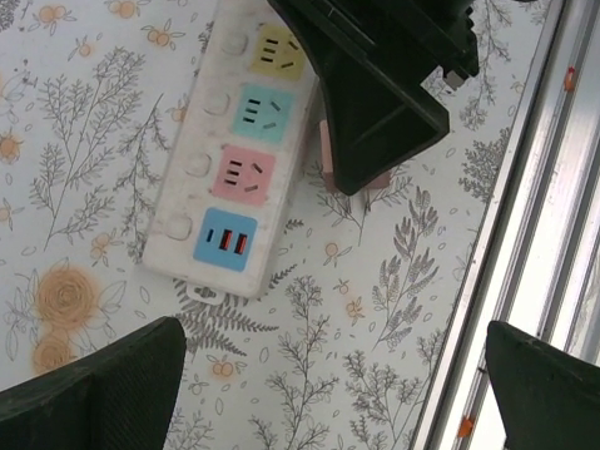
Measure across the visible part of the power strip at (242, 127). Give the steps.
True span ≈ 7.8 cm
Edge pixels: (188, 110), (302, 147)
Apparent span = √((302 − 188)² + (147 − 110)²) = 120 px
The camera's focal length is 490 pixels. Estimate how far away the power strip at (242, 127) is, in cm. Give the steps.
Depth = focal length × true span / apparent span = 490 × 7.8 / 120 = 31.9 cm
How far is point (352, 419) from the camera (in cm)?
32.0
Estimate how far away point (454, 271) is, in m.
0.325
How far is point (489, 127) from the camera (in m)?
0.333
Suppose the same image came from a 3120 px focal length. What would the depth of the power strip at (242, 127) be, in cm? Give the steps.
Depth = focal length × true span / apparent span = 3120 × 7.8 / 120 = 202.8 cm
